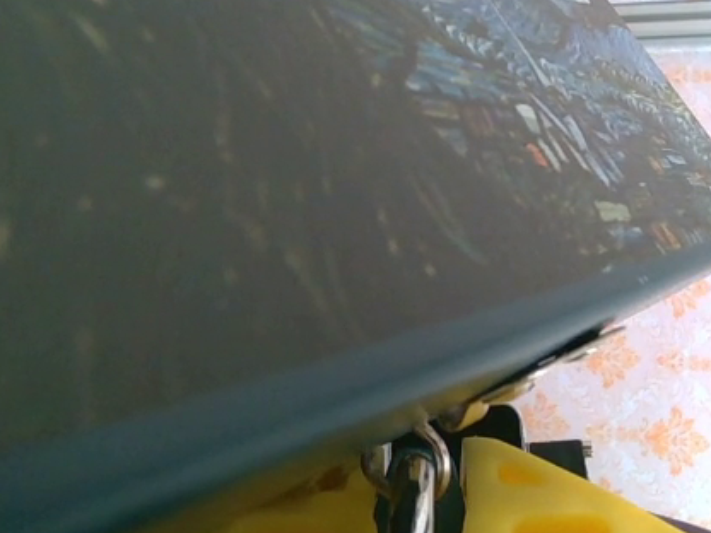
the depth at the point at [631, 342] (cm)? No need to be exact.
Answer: 63 cm
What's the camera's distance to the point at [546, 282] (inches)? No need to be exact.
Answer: 3 in
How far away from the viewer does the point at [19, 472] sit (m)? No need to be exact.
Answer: 0.04 m
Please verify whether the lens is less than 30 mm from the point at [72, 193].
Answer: No
